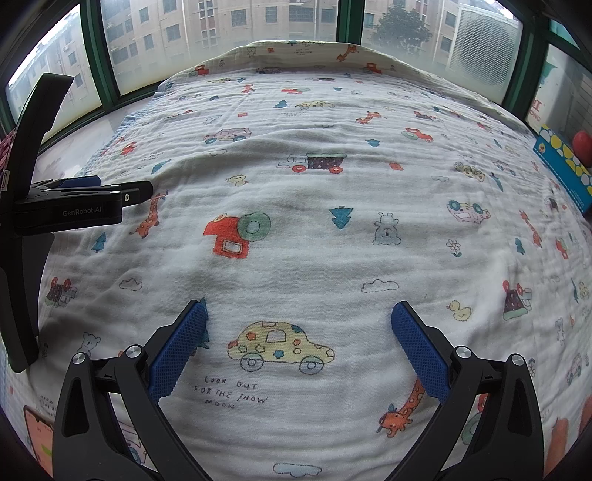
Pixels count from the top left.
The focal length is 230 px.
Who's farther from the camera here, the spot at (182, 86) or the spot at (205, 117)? The spot at (182, 86)
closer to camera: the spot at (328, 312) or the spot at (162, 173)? The spot at (328, 312)
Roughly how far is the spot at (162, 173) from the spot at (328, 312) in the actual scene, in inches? Around 6.9 inches
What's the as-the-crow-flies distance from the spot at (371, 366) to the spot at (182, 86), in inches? Around 20.9 inches
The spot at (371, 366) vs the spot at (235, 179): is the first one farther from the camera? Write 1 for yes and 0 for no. 0
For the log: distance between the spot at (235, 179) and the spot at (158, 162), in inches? Around 3.8 inches
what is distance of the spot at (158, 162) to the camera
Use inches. Around 7.5 inches
